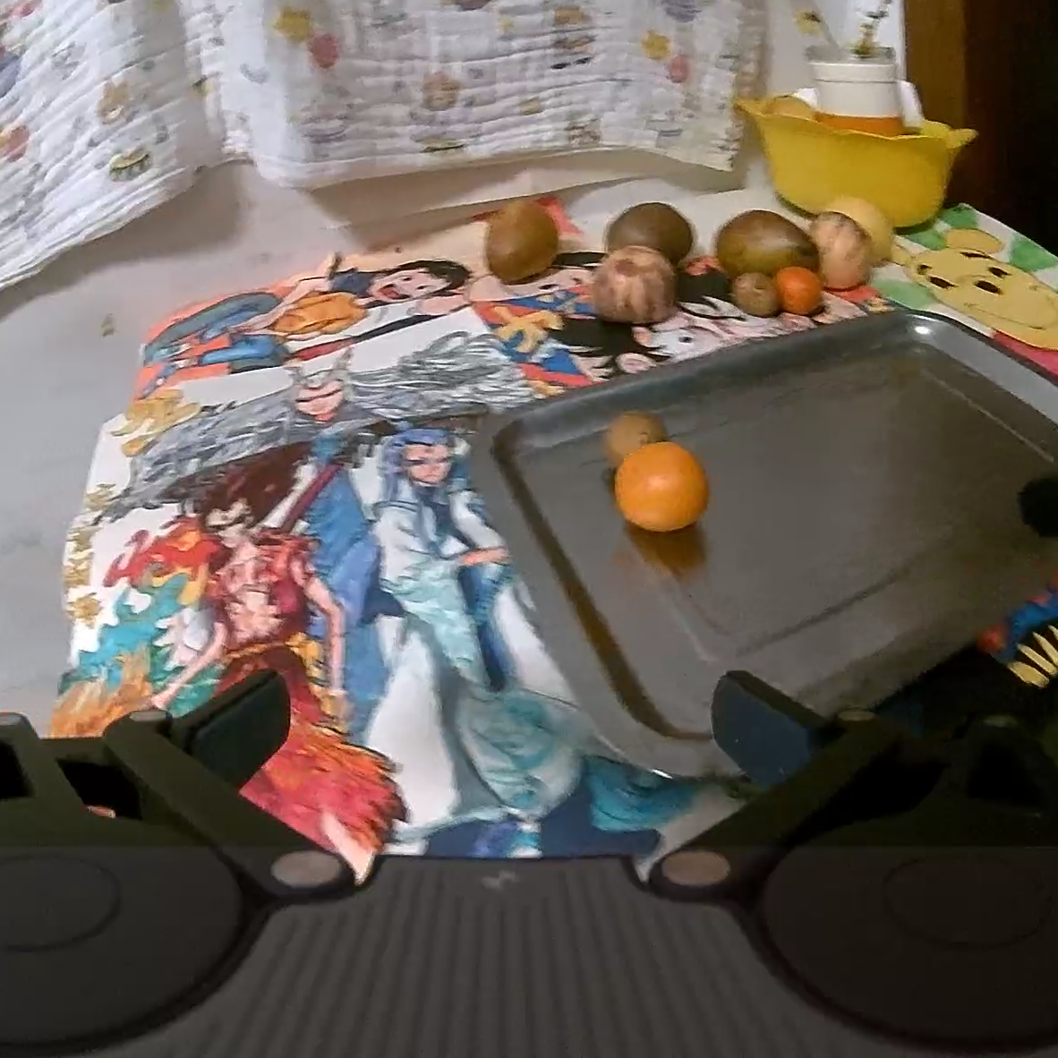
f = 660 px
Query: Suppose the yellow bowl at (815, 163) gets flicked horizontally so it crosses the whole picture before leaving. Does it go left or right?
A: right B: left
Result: B
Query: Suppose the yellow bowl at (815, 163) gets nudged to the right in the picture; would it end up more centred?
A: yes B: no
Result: B
